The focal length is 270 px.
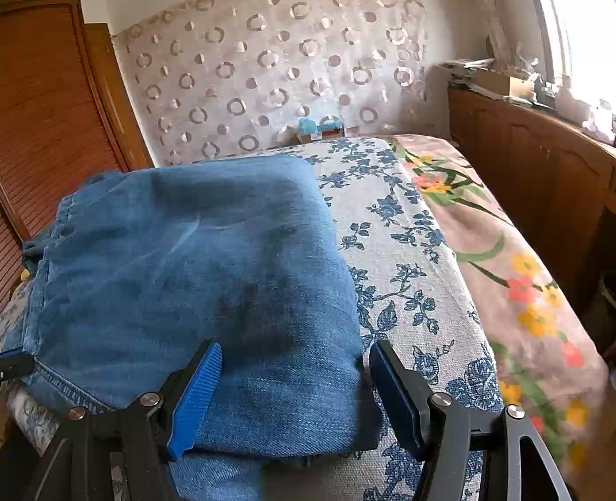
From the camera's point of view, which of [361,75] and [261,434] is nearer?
[261,434]

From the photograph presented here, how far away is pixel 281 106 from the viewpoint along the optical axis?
1834mm

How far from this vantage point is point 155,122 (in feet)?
6.026

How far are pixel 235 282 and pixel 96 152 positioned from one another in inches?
52.25

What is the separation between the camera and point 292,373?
10.1 cm

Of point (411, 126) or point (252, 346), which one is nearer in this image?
point (252, 346)

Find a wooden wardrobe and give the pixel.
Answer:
[32,130]

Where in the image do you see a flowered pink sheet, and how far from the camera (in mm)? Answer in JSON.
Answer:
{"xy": [518, 263], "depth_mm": 470}

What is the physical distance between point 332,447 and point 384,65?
6.997ft

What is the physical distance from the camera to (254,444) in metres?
0.082

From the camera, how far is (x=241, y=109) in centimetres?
183.0

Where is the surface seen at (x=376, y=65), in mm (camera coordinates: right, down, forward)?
(494, -1327, 1597)

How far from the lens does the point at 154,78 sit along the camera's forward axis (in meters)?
1.604

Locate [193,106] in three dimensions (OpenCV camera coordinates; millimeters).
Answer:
(-858, -1137, 1791)

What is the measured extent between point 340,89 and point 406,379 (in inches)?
81.56

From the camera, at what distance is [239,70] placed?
1.640m

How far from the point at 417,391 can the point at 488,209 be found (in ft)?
2.526

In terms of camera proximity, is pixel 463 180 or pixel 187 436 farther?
pixel 463 180

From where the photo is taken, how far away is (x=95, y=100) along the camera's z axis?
0.882m

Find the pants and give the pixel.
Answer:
[192, 276]
